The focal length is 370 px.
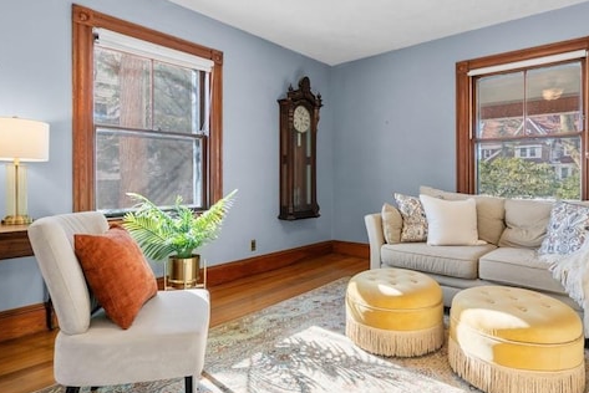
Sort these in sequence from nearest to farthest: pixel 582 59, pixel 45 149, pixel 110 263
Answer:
pixel 110 263
pixel 45 149
pixel 582 59

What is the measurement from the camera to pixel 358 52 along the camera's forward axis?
4493 mm

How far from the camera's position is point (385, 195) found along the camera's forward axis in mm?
4559

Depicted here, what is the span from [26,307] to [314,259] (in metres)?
2.90

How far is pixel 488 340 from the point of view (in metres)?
1.73

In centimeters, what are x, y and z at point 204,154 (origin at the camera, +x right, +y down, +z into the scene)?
(-88, -42, 373)

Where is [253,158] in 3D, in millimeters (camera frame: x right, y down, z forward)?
(-440, -425, 4085)

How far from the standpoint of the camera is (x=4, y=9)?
2514 mm

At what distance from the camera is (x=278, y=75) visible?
4302mm

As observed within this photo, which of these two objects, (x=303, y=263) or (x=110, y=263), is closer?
(x=110, y=263)

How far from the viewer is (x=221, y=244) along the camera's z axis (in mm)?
3785

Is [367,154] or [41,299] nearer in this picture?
[41,299]

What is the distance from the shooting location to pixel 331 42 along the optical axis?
4169mm

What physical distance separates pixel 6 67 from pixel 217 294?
2.30 metres

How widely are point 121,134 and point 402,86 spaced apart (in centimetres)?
308

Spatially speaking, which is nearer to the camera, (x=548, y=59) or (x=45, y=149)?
(x=45, y=149)

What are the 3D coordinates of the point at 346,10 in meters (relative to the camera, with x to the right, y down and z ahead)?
(0.49, -1.74, 3.34)

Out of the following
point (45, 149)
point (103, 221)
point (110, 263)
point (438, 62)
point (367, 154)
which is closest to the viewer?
point (110, 263)

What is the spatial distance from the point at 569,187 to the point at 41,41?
4506 mm

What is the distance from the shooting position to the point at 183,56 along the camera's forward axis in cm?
342

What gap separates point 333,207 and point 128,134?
279 centimetres

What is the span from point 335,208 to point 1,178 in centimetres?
356

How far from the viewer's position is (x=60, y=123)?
278 centimetres
